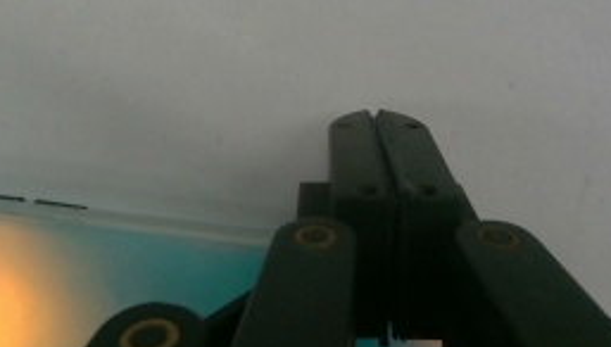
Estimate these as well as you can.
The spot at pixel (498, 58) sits 111 mm from the camera.
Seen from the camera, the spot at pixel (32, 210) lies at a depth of 115 mm.
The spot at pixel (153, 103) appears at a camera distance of 114 mm.
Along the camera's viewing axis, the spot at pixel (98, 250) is 98 mm out.
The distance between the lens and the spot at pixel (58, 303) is 99 mm.
